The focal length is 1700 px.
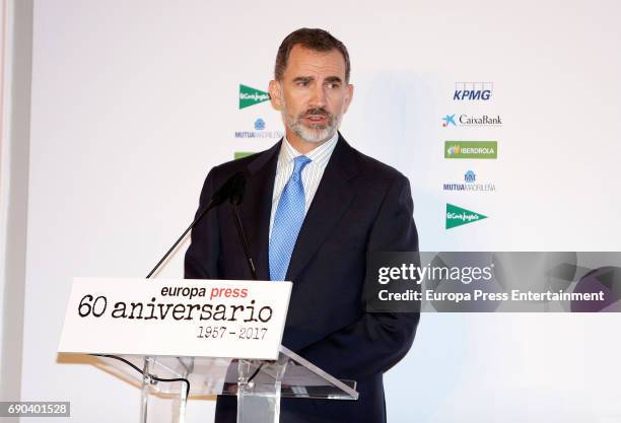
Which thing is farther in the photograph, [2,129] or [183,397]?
[2,129]

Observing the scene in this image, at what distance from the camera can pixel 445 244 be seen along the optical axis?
7.75 metres

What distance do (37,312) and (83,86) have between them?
1137 millimetres

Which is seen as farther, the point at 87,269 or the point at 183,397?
the point at 87,269

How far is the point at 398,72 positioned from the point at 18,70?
76.5 inches

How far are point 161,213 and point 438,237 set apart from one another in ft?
4.48

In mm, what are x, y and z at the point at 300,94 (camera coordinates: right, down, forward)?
(-43, -518, 7531)

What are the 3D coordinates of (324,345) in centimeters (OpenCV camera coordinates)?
(5, 47, 595)

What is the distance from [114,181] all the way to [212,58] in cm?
77

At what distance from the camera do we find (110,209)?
27.0 feet

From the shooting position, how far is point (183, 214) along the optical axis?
8.12 metres

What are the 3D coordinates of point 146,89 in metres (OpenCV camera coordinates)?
(-0.80, -0.60, 8.30)

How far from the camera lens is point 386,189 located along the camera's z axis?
7.33m

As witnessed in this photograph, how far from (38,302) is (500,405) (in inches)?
91.3

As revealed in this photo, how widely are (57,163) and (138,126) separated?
446 mm

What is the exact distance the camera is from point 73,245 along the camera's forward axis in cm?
824

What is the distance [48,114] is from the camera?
8391 millimetres

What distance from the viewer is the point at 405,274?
7.44m

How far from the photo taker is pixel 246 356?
4.30m

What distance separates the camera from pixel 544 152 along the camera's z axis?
7.72 metres
